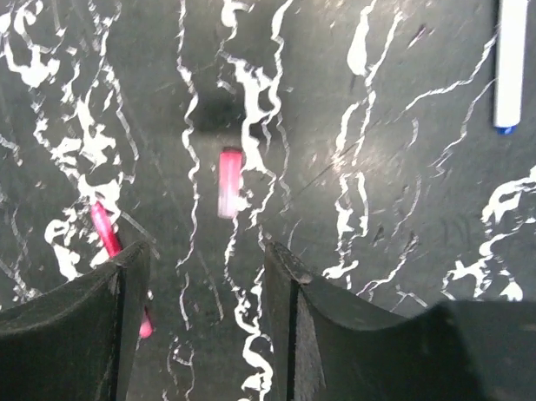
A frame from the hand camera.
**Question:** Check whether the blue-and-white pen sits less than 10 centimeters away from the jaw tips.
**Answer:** nope

